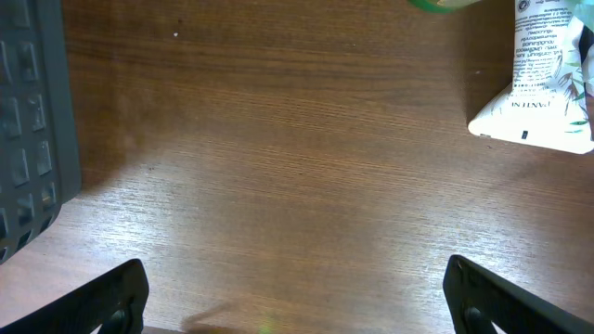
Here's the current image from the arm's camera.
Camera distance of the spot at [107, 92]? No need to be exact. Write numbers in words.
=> twenty-seven centimetres
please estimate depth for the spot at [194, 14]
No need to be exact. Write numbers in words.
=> twenty-five centimetres
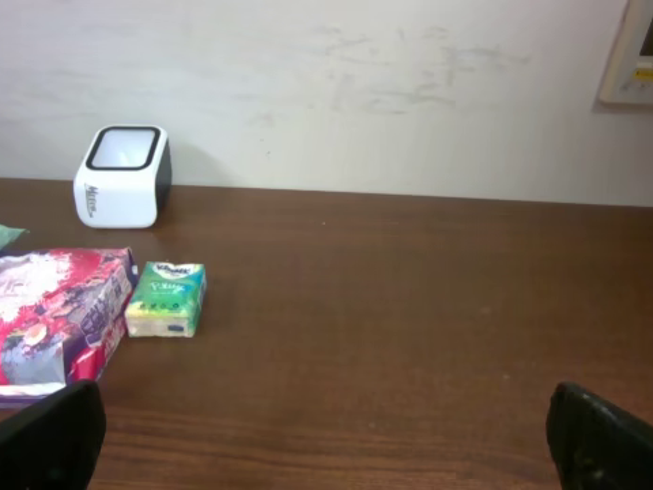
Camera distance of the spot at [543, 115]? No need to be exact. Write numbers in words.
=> fifty-nine centimetres
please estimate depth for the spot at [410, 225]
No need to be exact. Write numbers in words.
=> fifty-six centimetres
